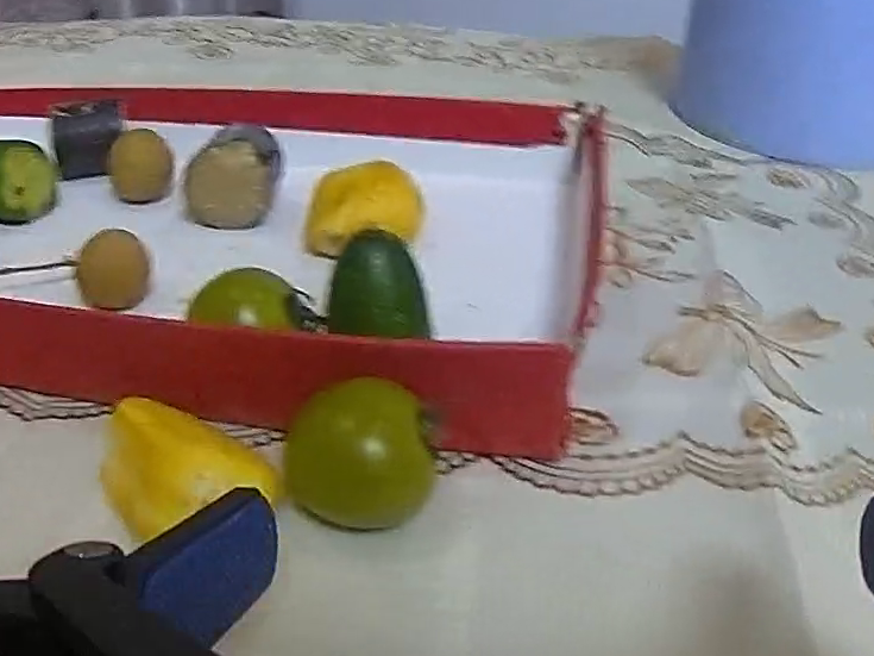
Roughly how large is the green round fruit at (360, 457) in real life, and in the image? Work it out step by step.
True size: about 3.5 cm
Edges: (360, 378), (360, 530)
Size in the image = 530 - 378 = 152 px
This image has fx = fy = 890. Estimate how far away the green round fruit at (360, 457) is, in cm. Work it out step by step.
Depth = focal length * true size / size in the image = 890 * 3.5 / 152 = 20.5 cm
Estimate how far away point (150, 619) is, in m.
0.073
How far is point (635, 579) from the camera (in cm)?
19.2
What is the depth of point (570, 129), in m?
0.379
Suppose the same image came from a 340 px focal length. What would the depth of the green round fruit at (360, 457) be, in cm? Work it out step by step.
Depth = focal length * true size / size in the image = 340 * 3.5 / 152 = 7.8 cm
